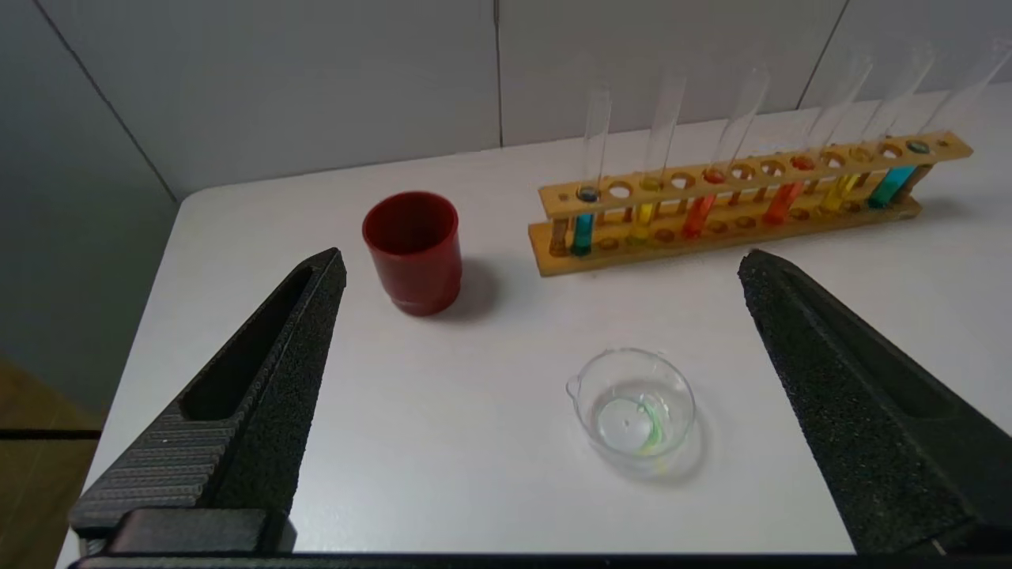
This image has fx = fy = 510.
- Give me the range from the camera to the dark red cup. I need it in centimeters.
- 47.9 cm.
- Judging by the image, how wide do you think the dark red cup is (centimeters)?
- 7.4 cm.
- The dark red cup length (centimeters)?
- 11.1 cm.
